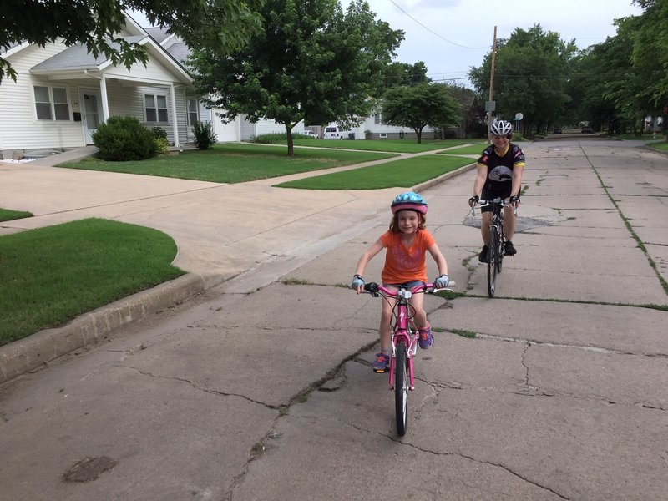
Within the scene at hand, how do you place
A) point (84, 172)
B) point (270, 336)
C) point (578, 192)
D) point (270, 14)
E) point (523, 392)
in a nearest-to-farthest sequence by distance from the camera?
point (523, 392) → point (270, 336) → point (578, 192) → point (84, 172) → point (270, 14)

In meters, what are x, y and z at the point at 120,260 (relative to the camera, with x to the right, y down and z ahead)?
(-2.70, 0.13, 6.57)

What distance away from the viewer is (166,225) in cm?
960

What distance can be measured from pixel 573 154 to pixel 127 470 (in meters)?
34.0

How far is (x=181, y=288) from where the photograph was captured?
6125 millimetres

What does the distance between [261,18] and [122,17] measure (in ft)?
4.85

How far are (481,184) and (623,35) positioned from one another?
3110cm

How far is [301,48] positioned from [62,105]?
35.9 ft

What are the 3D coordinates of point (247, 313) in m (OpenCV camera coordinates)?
(-0.93, 0.68, 5.59)

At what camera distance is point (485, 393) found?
12.3 ft

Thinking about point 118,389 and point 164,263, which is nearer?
point 118,389

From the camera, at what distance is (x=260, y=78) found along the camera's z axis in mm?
22734

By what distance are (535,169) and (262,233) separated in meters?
16.2

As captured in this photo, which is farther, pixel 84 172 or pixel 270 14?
pixel 270 14

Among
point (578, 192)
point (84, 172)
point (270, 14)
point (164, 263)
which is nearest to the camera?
point (164, 263)

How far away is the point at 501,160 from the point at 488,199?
509 millimetres

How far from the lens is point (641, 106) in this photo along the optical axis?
44.1 meters

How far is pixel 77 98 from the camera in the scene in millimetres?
23438

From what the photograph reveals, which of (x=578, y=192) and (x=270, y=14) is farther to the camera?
(x=270, y=14)

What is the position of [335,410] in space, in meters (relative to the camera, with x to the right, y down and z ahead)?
(0.01, 1.10, 3.58)

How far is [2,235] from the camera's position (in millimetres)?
8070

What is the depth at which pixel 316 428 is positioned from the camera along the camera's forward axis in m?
3.35

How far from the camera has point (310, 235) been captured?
30.8 feet
